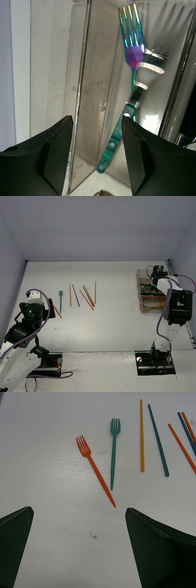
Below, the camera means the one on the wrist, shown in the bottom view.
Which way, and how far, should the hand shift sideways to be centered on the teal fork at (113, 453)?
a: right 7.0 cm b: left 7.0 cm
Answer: a
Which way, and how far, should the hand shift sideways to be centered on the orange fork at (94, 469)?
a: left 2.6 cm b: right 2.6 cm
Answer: b
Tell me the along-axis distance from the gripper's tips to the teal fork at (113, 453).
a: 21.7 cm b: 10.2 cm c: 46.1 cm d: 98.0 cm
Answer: a
